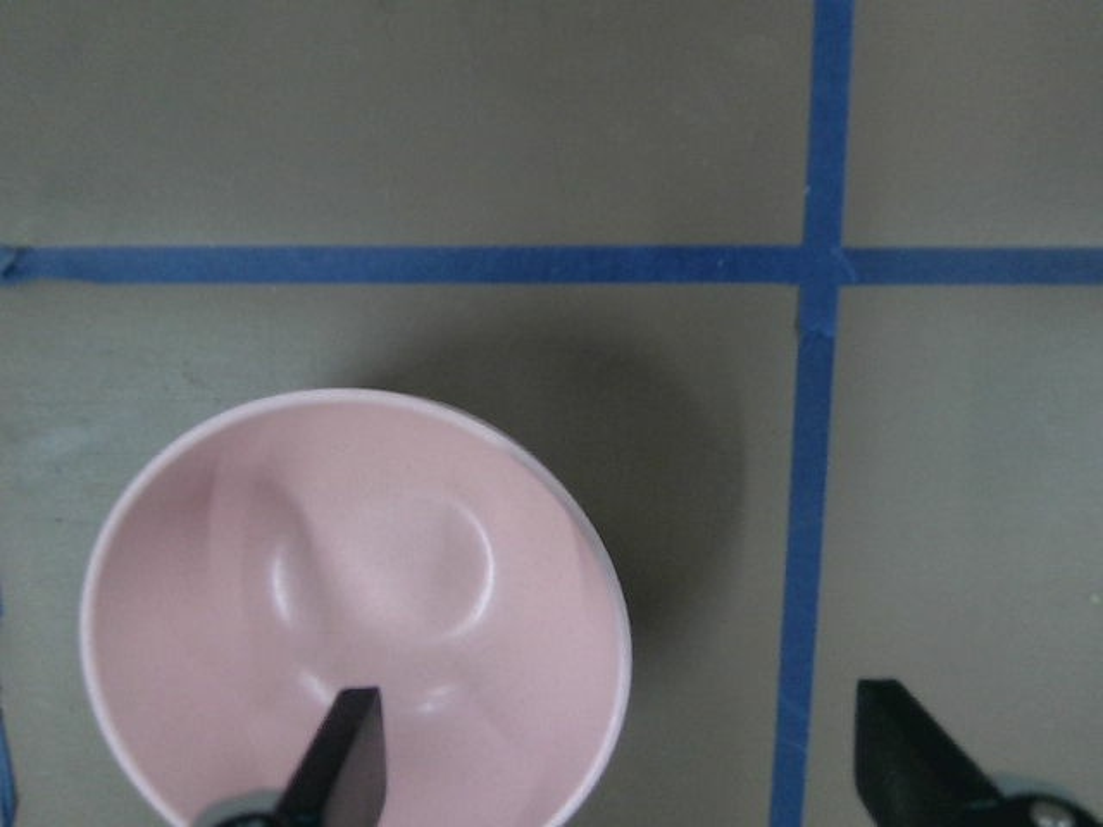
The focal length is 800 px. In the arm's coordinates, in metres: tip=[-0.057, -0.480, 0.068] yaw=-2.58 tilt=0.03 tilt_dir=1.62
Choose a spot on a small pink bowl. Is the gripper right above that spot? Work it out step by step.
Small pink bowl: at (323, 541)
Where the gripper would land: (610, 661)
Error right in the picture ≈ -0.079 m
Error up in the picture ≈ 0.015 m
Picture right, in the arm's axes = (cos(yaw), sin(yaw)) = (cos(-2.58), sin(-2.58)) = (-0.846, -0.533)
Picture up, in the arm's axes = (-sin(yaw), cos(yaw)) = (0.533, -0.846)
Move = error right × picture right + error up × picture up = -0.079 × (-0.846, -0.533) + 0.015 × (0.533, -0.846) = (0.075, 0.029) m
Goal = tip + move = (-0.057, -0.480) + (0.075, 0.029) = (0.018, -0.451) m
Length of the move = √(0.075² + 0.029²) = 0.080 m
Lined up (within 0.02 m)? 0.080 ≥ 0.02, so no
